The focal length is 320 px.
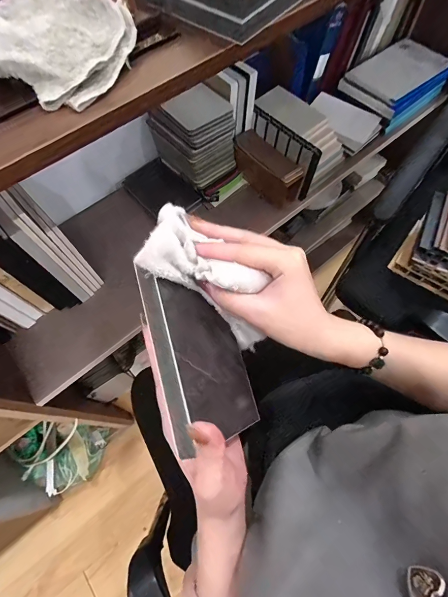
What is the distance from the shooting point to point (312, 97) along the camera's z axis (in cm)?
73.6

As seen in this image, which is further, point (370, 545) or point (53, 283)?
point (53, 283)

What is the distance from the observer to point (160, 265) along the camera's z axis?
22.5cm

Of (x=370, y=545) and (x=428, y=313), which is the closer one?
(x=370, y=545)

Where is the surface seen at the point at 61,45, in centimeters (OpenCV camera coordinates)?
(-13.2, -20.7, 25.7)

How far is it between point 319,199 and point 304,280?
695 millimetres

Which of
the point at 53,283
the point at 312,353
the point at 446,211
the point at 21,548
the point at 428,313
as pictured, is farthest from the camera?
the point at 21,548

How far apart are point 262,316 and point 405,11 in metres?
0.865

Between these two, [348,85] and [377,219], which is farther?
[348,85]

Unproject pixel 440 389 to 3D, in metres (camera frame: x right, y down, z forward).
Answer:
(0.199, 0.084, 0.290)

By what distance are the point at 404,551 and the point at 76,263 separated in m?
0.523

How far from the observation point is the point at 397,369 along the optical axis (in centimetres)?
29.6

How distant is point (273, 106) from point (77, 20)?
1.744 feet

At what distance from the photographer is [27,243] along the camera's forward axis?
0.431m

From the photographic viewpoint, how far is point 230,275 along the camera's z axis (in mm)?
241

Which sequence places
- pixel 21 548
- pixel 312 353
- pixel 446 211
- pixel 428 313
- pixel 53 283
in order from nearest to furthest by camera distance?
1. pixel 312 353
2. pixel 53 283
3. pixel 446 211
4. pixel 428 313
5. pixel 21 548

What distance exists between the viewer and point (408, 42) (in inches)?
27.82

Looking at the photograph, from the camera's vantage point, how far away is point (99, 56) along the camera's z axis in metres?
0.262

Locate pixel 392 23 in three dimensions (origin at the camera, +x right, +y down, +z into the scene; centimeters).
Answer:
(37.4, -60.9, 69.8)

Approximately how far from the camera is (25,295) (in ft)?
1.715

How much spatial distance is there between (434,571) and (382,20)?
3.010 ft

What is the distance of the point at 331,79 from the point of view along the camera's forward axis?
27.80 inches

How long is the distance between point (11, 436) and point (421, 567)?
657 millimetres
